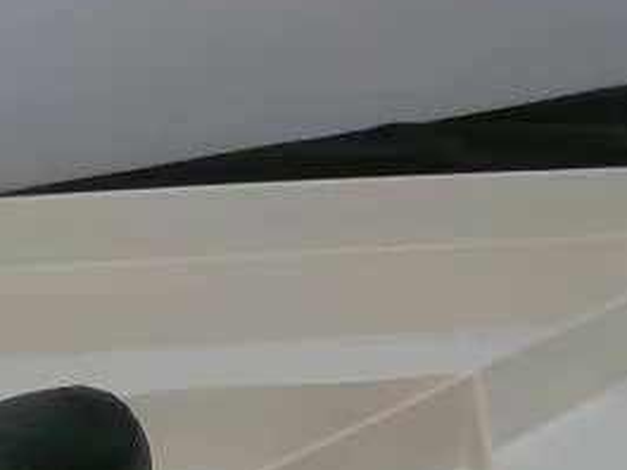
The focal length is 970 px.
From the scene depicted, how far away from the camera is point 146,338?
344mm

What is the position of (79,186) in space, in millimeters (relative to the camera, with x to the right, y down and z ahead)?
(-111, -23, 473)

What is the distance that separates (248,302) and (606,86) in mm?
326

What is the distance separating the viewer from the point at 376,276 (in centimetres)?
34.8

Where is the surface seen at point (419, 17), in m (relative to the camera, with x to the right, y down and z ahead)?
(0.055, -0.112, 0.519)

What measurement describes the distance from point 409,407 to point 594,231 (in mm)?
137

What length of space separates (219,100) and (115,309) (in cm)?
17.4

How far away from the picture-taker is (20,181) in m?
0.47

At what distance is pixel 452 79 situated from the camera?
21.30 inches

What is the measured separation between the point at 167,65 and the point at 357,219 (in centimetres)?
15.2

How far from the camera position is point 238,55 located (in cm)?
49.0

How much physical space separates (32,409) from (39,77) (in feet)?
1.28

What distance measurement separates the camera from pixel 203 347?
1.112ft

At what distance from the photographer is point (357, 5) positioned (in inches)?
19.84

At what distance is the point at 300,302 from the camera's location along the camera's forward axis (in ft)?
1.14

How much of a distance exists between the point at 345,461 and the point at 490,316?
101mm

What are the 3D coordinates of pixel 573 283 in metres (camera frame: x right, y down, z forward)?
(0.093, 0.017, 0.346)

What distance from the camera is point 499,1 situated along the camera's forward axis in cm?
53.4
